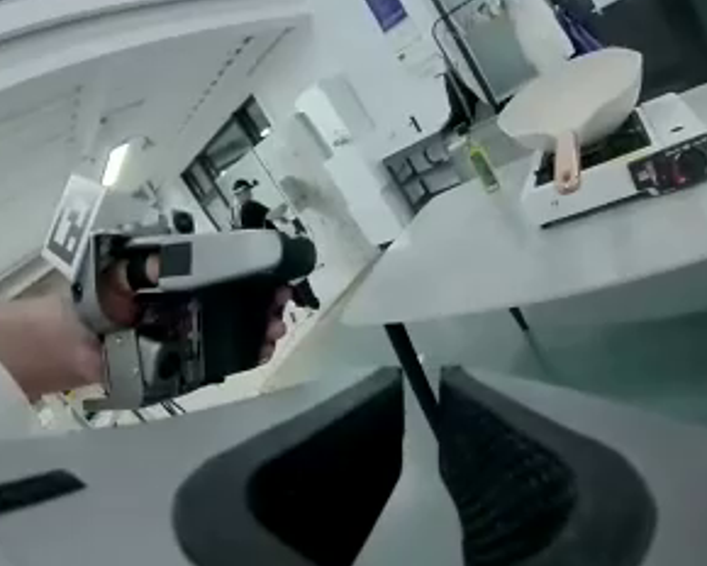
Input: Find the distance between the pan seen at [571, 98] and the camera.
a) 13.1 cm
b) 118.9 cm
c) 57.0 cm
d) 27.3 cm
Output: c) 57.0 cm
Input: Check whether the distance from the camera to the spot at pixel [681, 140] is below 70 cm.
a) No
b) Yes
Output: b) Yes
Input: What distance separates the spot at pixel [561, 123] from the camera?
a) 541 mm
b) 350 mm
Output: a) 541 mm
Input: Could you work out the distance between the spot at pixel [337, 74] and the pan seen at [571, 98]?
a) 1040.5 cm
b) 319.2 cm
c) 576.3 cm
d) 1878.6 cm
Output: b) 319.2 cm
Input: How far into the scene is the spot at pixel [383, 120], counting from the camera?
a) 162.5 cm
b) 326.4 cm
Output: b) 326.4 cm
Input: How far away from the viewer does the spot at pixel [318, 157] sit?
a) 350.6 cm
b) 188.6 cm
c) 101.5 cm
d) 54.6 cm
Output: a) 350.6 cm
